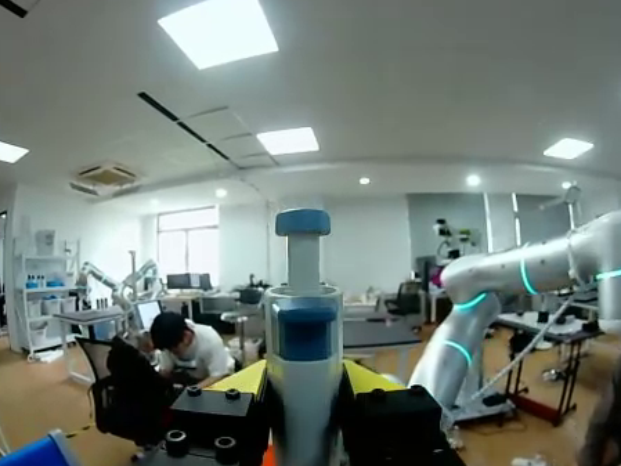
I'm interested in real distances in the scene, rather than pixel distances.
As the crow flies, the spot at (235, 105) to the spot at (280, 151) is 1.12 m.
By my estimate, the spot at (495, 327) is 4.31 m from the camera.
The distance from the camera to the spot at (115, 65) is 1.47 m.
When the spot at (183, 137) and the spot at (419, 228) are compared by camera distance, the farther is the spot at (419, 228).
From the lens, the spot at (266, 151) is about 3.48 m away.
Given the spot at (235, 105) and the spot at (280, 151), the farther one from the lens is the spot at (280, 151).
